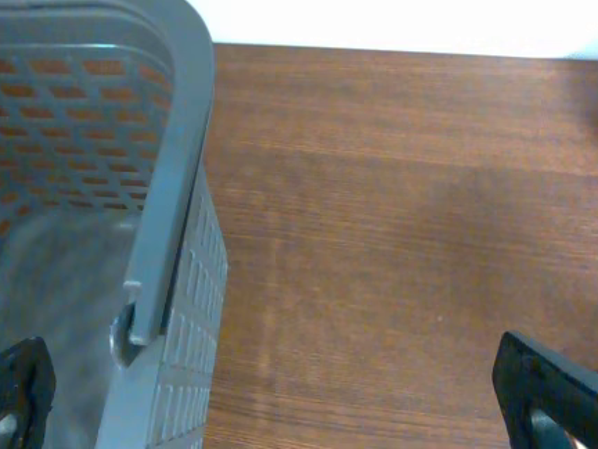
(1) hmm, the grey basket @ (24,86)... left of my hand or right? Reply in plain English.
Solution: For alignment with the grey basket @ (24,86), the direction of travel is left.
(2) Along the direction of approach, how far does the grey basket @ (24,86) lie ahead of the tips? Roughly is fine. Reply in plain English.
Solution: The forward distance from the fingertips along the gripper's axis to the grey basket @ (24,86) is 0.26 metres.
